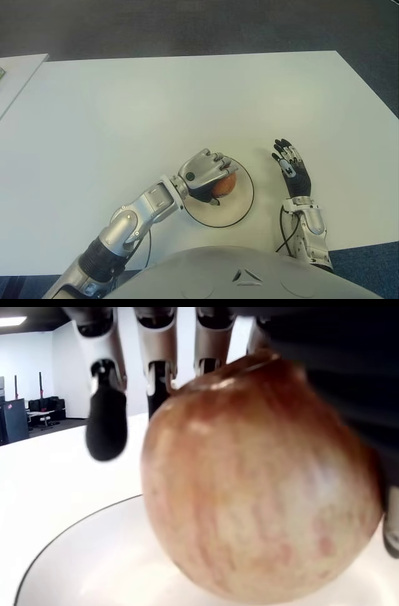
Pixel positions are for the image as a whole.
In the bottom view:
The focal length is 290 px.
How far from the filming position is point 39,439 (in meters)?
0.603

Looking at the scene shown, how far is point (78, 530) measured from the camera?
13.3cm

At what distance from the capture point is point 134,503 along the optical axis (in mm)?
164

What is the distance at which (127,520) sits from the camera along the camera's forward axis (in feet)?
0.504

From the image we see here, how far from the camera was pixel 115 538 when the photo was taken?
14.2cm

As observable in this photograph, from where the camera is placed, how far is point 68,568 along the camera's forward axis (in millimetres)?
112

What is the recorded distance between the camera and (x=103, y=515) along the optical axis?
0.486 feet

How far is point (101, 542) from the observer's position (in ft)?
0.443
